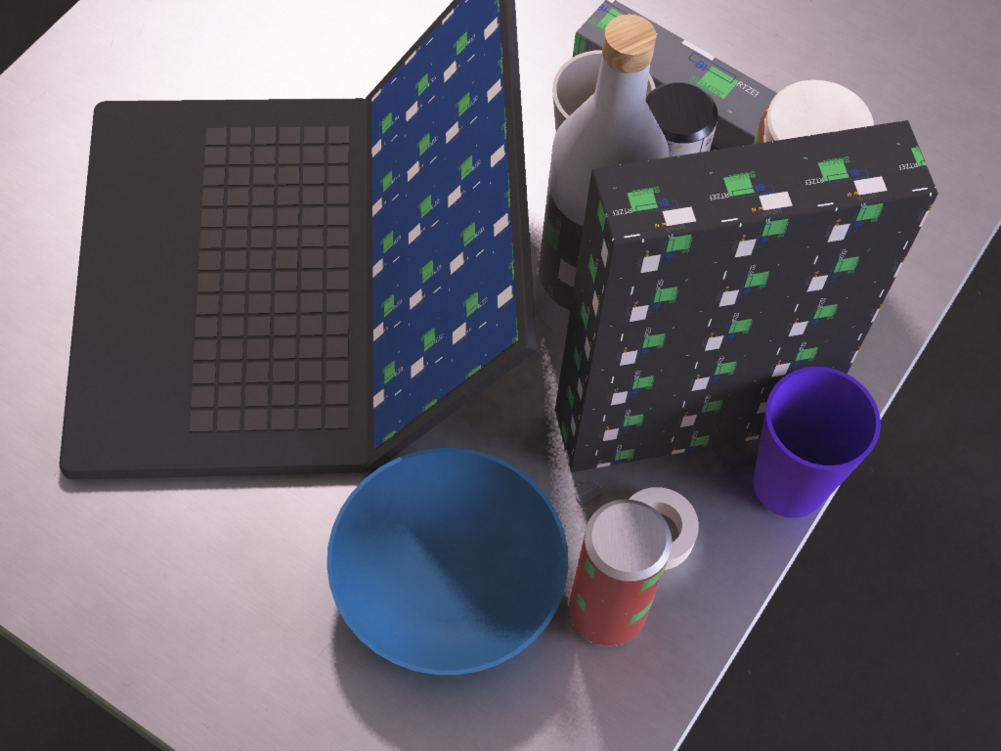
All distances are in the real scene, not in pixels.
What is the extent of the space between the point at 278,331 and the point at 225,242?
0.09 meters

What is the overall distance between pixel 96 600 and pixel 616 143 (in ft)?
1.51

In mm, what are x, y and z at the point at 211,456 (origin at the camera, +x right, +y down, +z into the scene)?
(-202, 56, 1081)

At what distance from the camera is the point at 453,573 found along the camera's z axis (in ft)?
3.46

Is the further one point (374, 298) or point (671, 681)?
point (374, 298)

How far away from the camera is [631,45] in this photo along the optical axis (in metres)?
0.90

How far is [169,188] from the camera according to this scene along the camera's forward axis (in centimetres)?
118.4

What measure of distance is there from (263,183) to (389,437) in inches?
9.88

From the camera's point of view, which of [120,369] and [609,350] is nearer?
[609,350]

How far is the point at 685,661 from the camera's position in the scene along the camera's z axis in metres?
1.04

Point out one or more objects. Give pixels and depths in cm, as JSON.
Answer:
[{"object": "laptop", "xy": [302, 267], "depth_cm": 115.5}, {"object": "can", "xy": [619, 571], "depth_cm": 92.4}]

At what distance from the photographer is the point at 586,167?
3.200 ft

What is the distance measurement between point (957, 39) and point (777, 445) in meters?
0.49

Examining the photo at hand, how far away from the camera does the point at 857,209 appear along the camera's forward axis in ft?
2.81

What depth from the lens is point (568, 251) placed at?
3.452ft

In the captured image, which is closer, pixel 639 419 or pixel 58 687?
pixel 639 419

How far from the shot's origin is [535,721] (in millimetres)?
1015

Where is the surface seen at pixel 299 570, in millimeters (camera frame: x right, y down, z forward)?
(-137, 133, 1057)
